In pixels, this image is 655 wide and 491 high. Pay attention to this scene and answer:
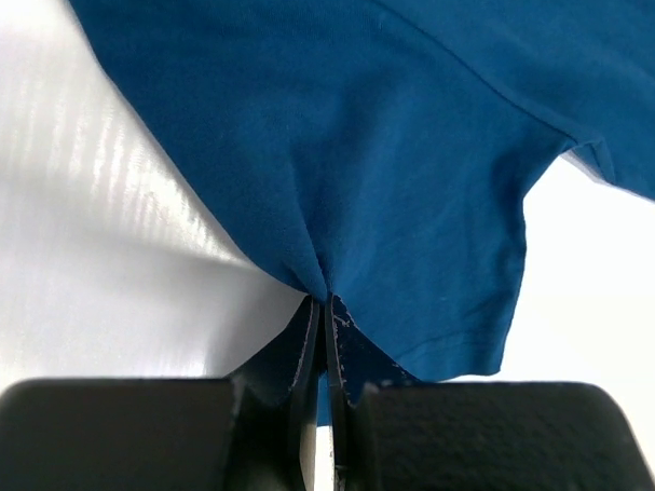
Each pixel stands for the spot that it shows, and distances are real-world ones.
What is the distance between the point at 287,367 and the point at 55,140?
4.13 inches

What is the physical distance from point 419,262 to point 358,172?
0.160 ft

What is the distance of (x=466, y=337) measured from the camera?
19.2 cm

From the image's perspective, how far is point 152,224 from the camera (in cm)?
14.5

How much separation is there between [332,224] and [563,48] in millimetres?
128

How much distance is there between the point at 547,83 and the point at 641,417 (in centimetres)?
25.5

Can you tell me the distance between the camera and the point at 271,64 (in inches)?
5.42

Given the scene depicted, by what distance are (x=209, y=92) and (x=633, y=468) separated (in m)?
0.135

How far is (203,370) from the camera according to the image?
159 millimetres

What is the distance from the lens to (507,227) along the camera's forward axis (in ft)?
0.622

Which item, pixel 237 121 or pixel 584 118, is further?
pixel 584 118

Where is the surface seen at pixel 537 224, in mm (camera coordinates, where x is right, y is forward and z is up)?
(110, 220, 11)

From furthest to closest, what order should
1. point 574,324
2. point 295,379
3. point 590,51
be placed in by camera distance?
point 574,324 > point 590,51 > point 295,379

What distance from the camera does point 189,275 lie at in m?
0.152

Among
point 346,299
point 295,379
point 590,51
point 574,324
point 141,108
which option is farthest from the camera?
point 574,324

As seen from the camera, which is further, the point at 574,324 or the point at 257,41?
the point at 574,324

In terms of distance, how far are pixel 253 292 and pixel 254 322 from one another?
0.038ft

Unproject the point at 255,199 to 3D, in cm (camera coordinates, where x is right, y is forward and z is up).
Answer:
(-2.4, 14.0, 1.5)

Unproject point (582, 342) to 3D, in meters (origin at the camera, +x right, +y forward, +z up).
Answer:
(0.154, 0.253, -0.059)

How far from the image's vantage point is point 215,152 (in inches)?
5.37

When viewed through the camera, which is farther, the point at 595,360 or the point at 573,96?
the point at 595,360

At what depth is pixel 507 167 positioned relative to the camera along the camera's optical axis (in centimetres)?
18.4

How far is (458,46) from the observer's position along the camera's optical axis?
0.526 feet
